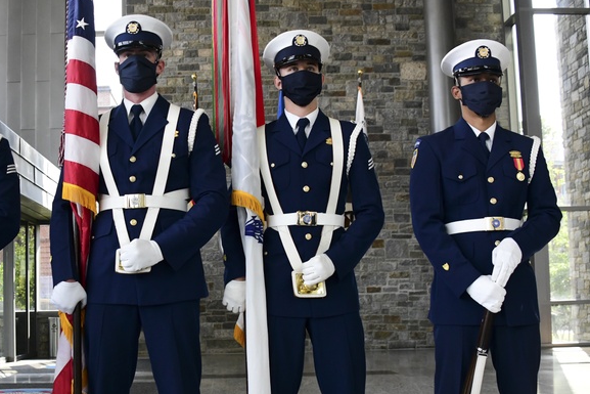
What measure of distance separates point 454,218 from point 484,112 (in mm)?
363

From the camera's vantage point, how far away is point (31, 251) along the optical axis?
11.4 m

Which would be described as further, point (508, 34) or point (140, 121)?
point (508, 34)

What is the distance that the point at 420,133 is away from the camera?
453 inches

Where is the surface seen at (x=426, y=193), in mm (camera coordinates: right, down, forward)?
(428, -7, 2521)

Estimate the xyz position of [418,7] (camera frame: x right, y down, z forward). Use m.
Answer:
(1.85, -2.85, 11.85)

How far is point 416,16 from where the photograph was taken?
11842 mm

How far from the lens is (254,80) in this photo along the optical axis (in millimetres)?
2682

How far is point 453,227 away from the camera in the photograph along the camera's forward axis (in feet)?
8.30

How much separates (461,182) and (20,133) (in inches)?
401

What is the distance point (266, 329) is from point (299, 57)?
0.91 m

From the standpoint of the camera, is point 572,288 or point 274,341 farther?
point 572,288

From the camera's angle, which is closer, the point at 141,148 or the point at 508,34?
the point at 141,148

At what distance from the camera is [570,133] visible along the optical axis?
467 inches

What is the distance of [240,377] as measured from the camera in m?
7.54

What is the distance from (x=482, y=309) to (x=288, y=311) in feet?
2.00

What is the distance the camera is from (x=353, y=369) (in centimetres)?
242

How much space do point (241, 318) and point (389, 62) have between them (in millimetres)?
9553

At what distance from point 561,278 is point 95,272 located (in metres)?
10.4

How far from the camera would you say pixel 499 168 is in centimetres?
256

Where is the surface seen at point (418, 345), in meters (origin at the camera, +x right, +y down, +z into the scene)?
(1.81, 2.19, 11.15)
